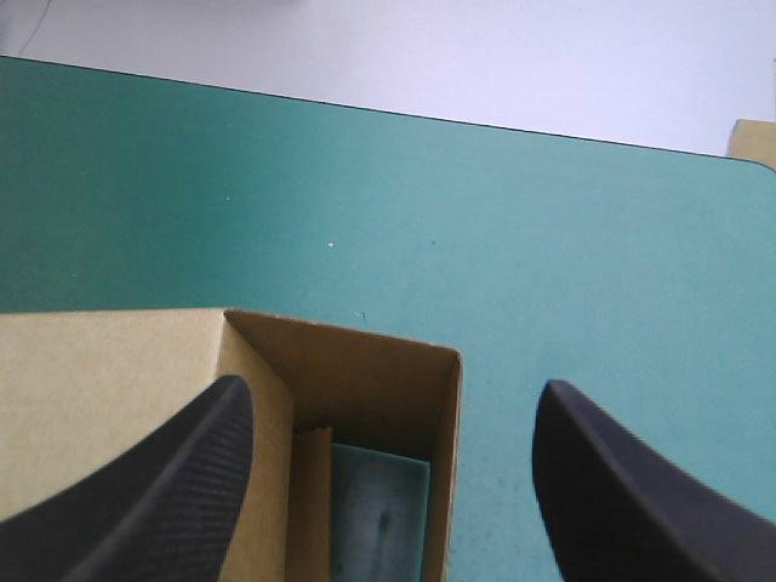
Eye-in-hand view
Determine whether the box at 386,393 is within 460 millimeters of the end-effector fingertips. Answer: Yes
